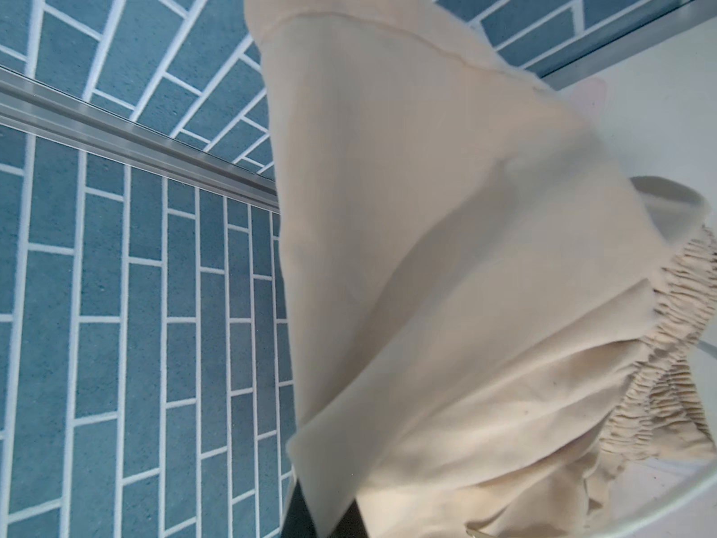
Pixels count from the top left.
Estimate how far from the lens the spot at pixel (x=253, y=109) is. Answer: Maybe 0.323 meters.
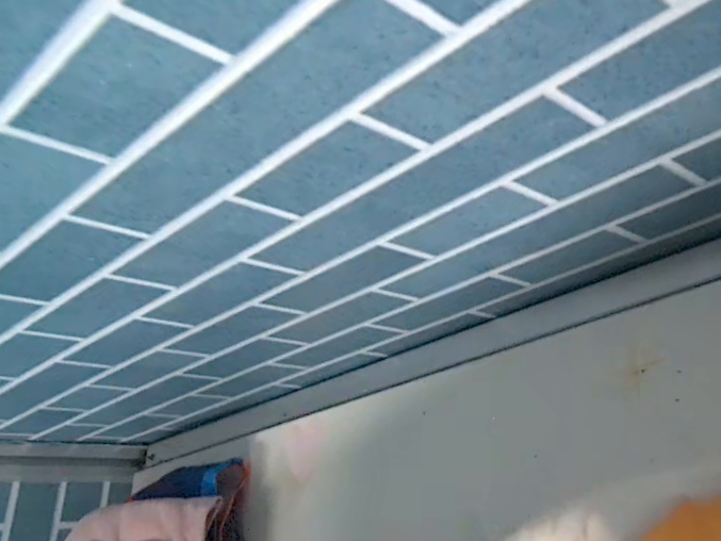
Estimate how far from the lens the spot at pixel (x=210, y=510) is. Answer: Maybe 0.661 meters.
